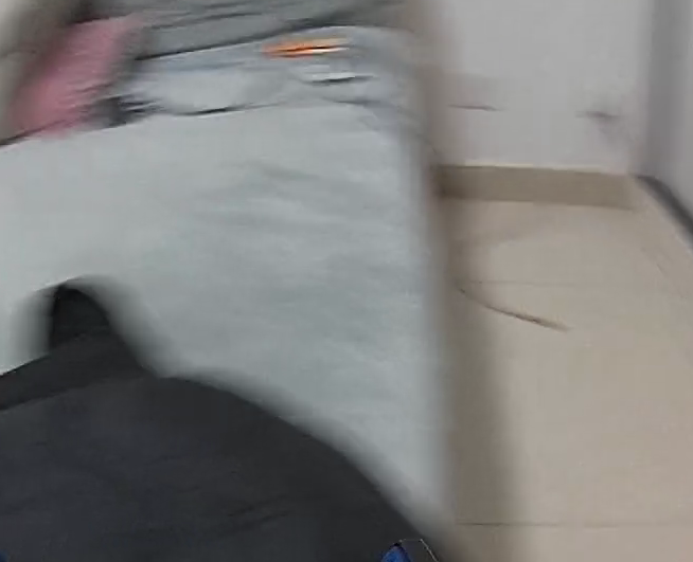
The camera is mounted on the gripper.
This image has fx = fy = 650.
<question>Which lies at a shorter distance from the camera: pixel (227, 201) or pixel (182, 281)?
a: pixel (227, 201) b: pixel (182, 281)</question>
<answer>b</answer>
<question>So how far away from us is pixel (498, 324) in this picture?
a: 23.9 inches b: 44.2 inches c: 82.0 inches</question>
<answer>b</answer>
<question>quick q: pixel (580, 303) under 100 inches from the cam?
a: Yes b: No</question>
<answer>a</answer>
